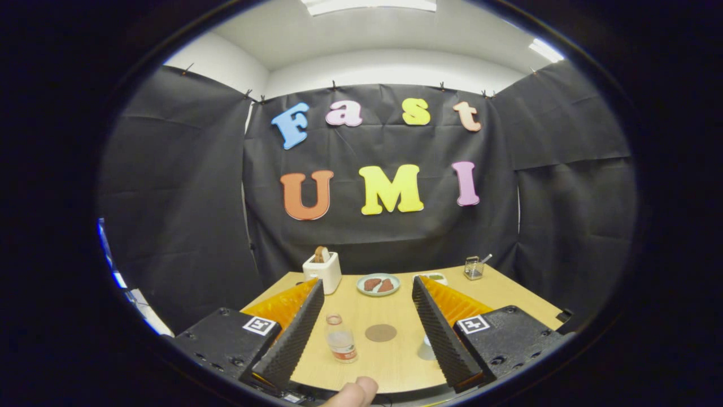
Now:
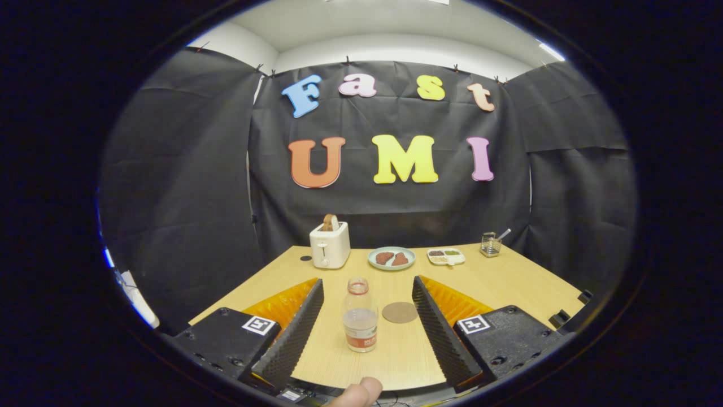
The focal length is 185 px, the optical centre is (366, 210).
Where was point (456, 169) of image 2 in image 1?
[441, 196]
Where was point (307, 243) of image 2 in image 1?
[301, 271]
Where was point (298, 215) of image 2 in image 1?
[292, 244]
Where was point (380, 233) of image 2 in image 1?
[369, 261]
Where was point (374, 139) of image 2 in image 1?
[360, 171]
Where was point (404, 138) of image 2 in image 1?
[389, 169]
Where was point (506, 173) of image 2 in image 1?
[493, 194]
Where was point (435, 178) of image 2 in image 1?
[420, 207]
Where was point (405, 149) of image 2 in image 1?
[391, 180]
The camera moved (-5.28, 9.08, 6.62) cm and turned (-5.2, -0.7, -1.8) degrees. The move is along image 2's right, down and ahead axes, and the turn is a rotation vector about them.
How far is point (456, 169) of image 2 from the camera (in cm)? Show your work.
In image 1: (441, 196)
Lens distortion: too large to triangulate
Depth by eye ≈ 93.2 cm
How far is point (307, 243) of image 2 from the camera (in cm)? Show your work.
In image 1: (301, 271)
Lens distortion: too large to triangulate
Depth by eye ≈ 97.2 cm
